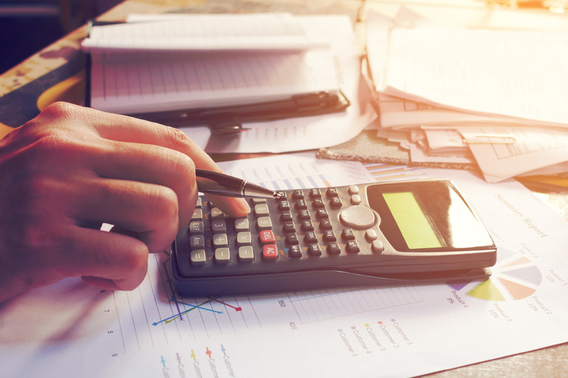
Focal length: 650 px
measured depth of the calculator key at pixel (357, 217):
330 millimetres
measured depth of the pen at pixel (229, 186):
309 millimetres
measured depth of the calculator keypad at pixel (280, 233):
319 millimetres
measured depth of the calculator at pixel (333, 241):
315 millimetres
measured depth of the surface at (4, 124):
400 millimetres
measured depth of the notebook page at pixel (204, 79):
434 millimetres
